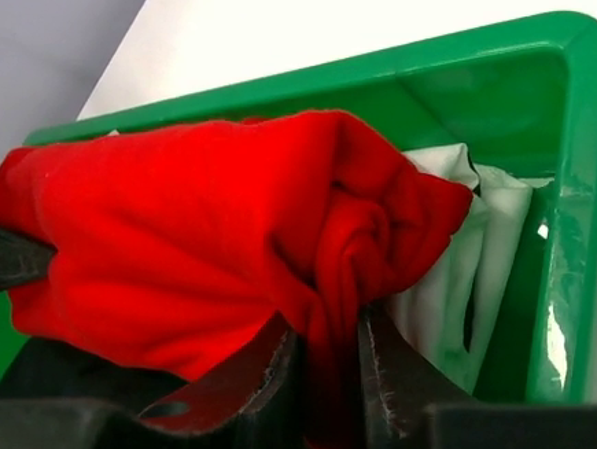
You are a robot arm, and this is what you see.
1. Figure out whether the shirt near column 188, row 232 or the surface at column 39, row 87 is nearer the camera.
the shirt near column 188, row 232
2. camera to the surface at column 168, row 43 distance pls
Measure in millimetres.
406 mm
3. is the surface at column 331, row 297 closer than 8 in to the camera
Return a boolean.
true
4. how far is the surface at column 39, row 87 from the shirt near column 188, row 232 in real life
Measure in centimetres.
43.7 cm
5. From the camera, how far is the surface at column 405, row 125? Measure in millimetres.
186 mm
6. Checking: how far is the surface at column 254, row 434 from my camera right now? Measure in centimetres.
6.4 cm
